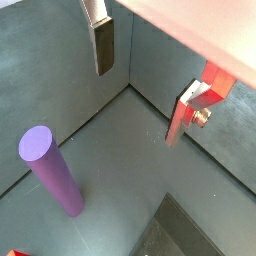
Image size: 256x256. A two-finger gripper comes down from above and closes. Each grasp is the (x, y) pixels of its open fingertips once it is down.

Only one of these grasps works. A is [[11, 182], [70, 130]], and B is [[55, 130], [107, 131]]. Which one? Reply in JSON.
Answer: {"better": "A", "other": "misses"}

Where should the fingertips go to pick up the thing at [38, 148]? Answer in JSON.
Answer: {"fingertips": [[25, 183], [67, 143]]}

